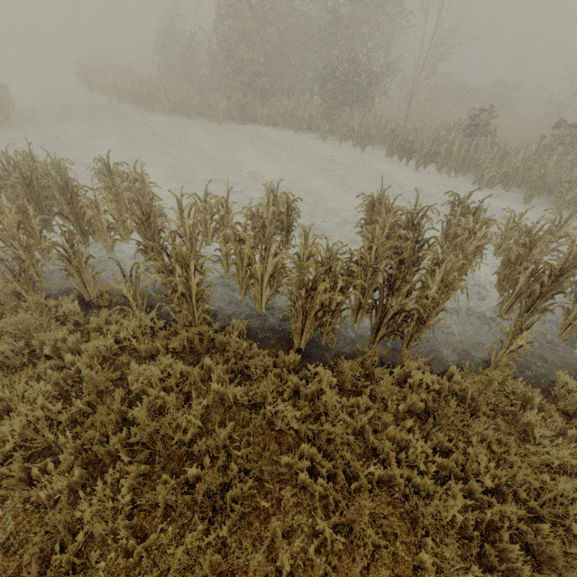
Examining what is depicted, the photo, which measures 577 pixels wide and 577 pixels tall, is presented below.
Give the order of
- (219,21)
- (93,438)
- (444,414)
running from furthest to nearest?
(219,21) > (444,414) > (93,438)

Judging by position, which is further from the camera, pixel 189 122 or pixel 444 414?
pixel 189 122

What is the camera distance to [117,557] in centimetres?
306

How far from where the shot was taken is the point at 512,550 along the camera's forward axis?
10.2ft

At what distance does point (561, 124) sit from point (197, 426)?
72.8ft

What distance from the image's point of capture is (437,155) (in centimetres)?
1530

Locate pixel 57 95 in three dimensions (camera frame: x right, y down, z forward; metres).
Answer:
(-19.04, -15.92, 23.75)

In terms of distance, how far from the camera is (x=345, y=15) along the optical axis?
62.1ft

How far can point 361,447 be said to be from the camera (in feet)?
13.5

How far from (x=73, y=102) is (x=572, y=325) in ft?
102

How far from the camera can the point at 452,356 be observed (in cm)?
560

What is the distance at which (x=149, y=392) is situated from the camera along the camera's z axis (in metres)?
4.09

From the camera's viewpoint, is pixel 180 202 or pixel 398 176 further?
pixel 398 176

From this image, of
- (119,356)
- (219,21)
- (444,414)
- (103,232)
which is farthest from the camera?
(219,21)

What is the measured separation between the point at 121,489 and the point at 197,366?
5.78ft

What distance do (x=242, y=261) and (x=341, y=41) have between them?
21151mm

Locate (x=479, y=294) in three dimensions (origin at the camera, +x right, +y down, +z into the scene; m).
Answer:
(4.84, 0.15, 7.32)

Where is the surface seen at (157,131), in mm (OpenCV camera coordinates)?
(-7900, -9475, 17375)

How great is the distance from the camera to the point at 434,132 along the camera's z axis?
15094 millimetres

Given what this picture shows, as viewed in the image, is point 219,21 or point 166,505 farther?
point 219,21

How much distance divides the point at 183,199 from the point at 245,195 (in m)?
2.30

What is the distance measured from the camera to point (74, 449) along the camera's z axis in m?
3.64
